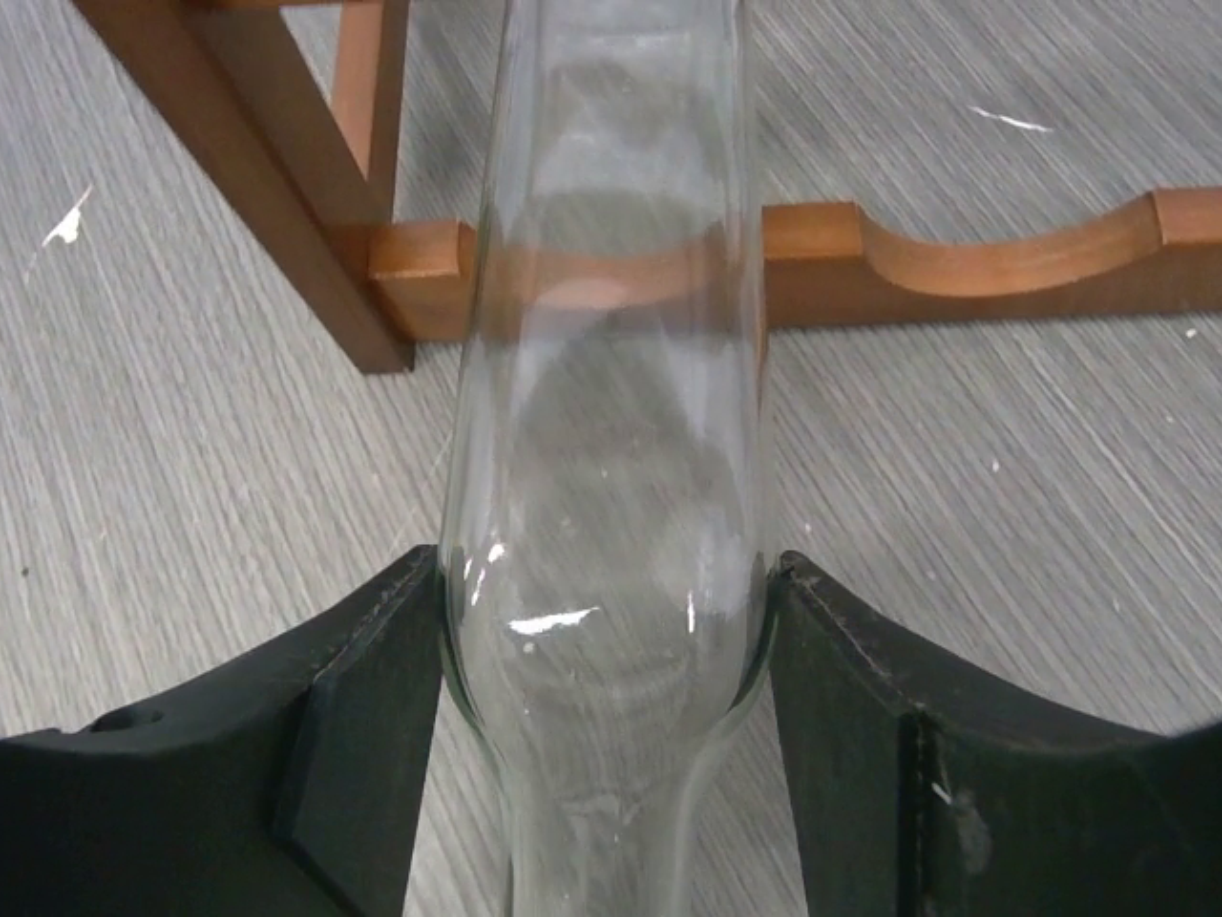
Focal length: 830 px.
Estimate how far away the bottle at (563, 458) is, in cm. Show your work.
True size ≈ 5.5 cm
Edges: (452, 460), (763, 456)
Size in pixels = √((763 − 452)² + (460 − 456)²) = 311 px
Distance from the camera = focal length × true size ÷ size in pixels = 830 × 5.5 ÷ 311 = 14.7 cm
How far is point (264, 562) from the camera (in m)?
0.217
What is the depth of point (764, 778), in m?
0.195
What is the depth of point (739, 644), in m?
0.137
